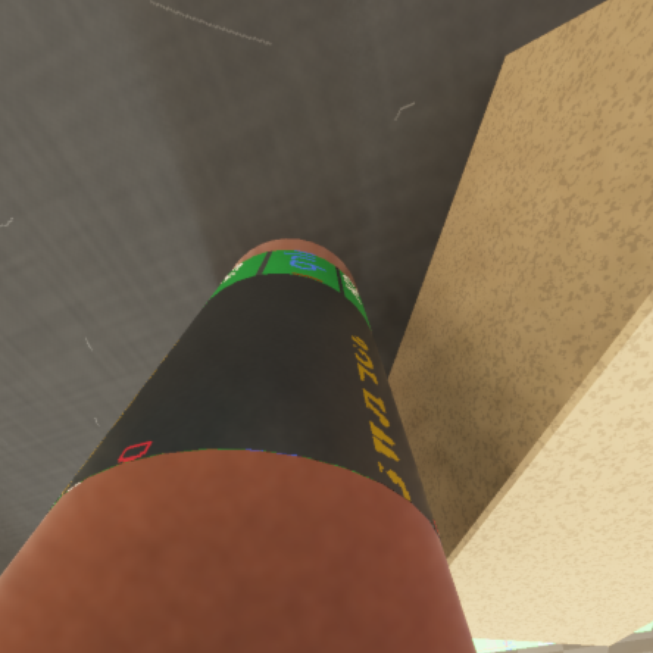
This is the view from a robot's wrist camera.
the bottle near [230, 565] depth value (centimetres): 1.8
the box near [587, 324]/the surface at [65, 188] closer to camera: box near [587, 324]
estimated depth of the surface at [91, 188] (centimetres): 9.5
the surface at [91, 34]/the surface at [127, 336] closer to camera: surface at [91, 34]
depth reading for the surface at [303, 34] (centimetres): 8.2
